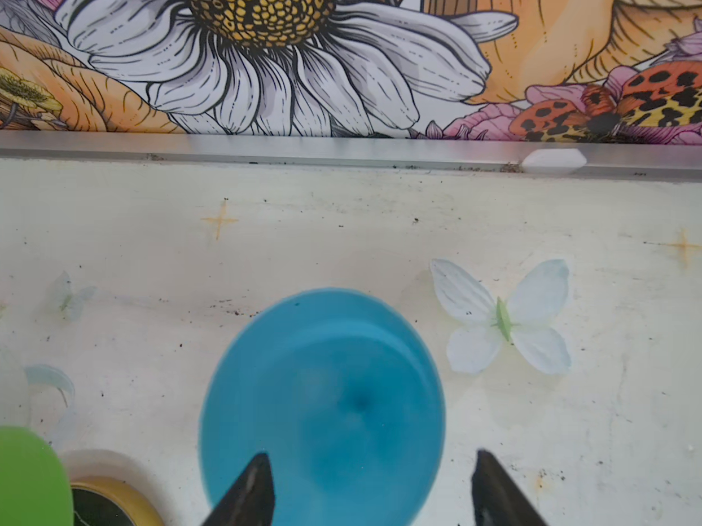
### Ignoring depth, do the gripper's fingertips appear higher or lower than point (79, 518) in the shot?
In the shot, the gripper's fingertips appear higher than point (79, 518).

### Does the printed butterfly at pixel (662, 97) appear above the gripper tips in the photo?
Yes.

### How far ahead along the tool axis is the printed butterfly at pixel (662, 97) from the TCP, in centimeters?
Estimated 24.1 cm.

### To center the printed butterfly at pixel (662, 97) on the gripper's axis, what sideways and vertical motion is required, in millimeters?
You'd move 222 mm to the right and 60 mm up.

